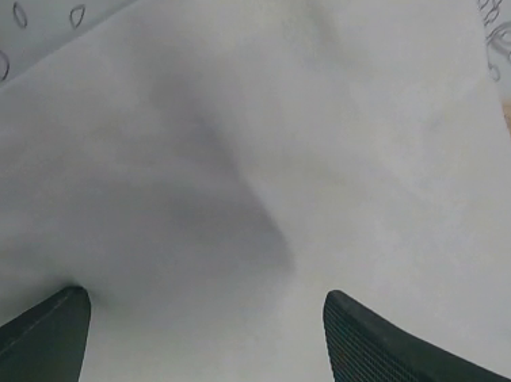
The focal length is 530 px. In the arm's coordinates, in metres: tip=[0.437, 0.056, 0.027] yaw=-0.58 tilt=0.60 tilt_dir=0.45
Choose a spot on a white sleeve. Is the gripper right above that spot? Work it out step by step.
White sleeve: pixel (298, 110)
Going straight down, the gripper lands at: (188, 282)
Offset right in the image: about 0.032 m
Offset up in the image: about 0.050 m
Image right, in the arm's axes = (cos(yaw), sin(yaw)) = (cos(-0.58), sin(-0.58)) = (0.836, -0.548)
Image up, in the arm's axes = (-sin(yaw), cos(yaw)) = (0.548, 0.836)
Move = offset right * image right + offset up * image up = 0.032 * (0.836, -0.548) + 0.050 * (0.548, 0.836) = (0.054, 0.024) m
Target = tip + move = (0.437, 0.056) + (0.054, 0.024) = (0.491, 0.080) m
Distance to move = sqrt(0.054^2 + 0.024^2) = 0.059 m
Lined up (within 0.02 m)? 0.059 >= 0.02, so no
